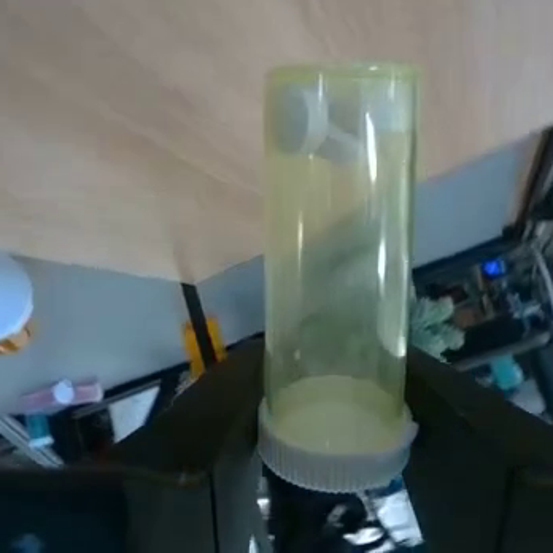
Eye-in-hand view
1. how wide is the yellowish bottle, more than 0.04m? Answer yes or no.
No
